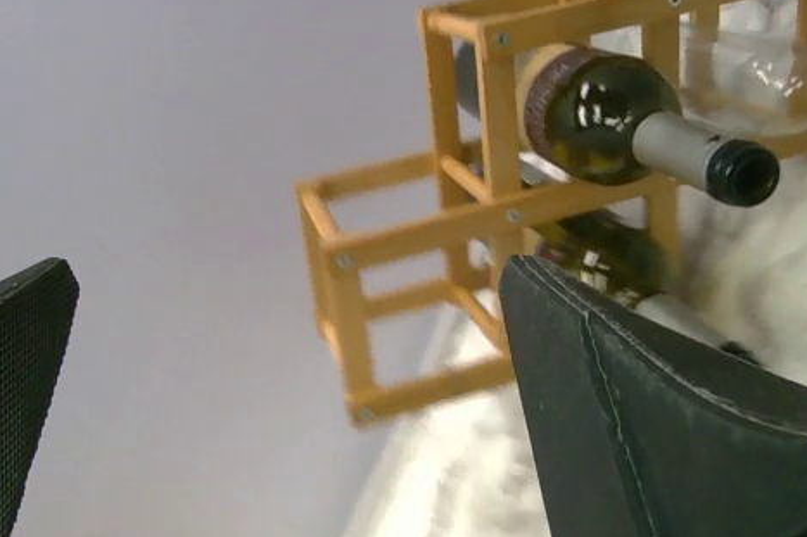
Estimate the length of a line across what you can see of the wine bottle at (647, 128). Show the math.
Real size ≈ 5.6 cm
Edges: (640, 178), (656, 74)
Size in the image = √((656 − 640)² + (178 − 74)²) = 105 px
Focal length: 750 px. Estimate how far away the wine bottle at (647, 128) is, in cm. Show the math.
Depth = focal length × real size / size in the image = 750 × 5.6 / 105 = 40.0 cm
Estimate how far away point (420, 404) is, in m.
0.468
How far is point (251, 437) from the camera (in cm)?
65.6
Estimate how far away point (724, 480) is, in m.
0.071
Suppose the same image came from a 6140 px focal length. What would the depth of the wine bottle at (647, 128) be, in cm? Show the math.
Depth = focal length × real size / size in the image = 6140 × 5.6 / 105 = 327.5 cm
